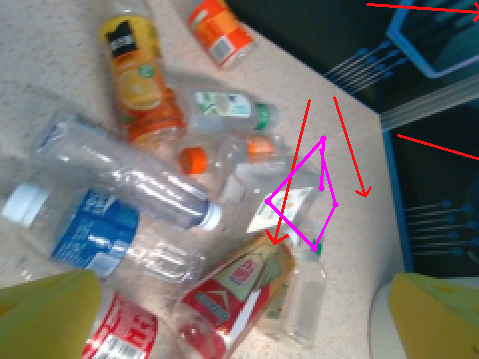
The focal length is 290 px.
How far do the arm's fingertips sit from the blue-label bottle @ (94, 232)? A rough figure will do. 16 cm
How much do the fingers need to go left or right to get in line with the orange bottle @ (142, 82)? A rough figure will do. 10 cm to the left
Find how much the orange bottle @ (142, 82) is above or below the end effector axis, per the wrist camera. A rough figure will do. 3 cm up
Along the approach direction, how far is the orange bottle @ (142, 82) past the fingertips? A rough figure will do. 22 cm
